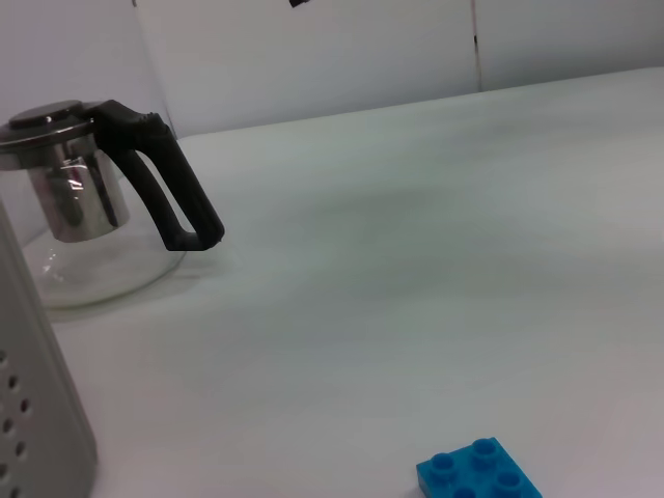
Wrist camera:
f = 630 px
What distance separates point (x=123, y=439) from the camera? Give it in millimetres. 291 millimetres
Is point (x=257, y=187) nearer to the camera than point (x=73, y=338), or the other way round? Point (x=73, y=338)
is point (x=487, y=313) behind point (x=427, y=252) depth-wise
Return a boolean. False
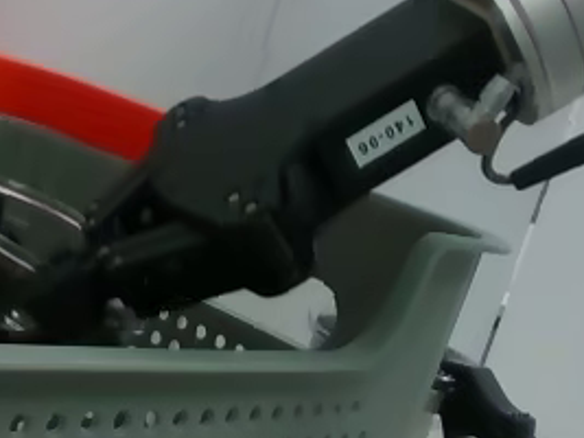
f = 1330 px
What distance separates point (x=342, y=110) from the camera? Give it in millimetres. 409 millimetres
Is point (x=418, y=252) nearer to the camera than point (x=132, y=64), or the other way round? Point (x=418, y=252)
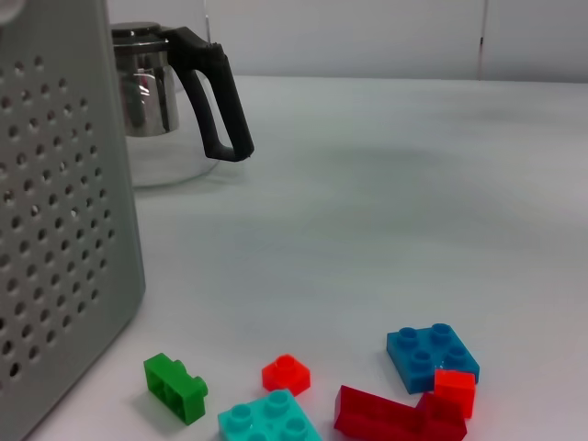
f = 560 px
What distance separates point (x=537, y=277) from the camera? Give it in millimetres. 321 millimetres
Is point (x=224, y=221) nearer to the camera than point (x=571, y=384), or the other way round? Point (x=571, y=384)
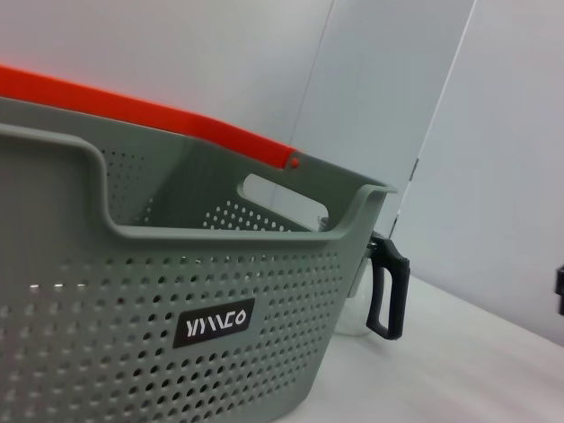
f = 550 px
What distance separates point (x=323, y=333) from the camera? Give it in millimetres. 421 millimetres
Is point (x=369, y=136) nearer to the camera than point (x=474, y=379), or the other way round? Point (x=474, y=379)
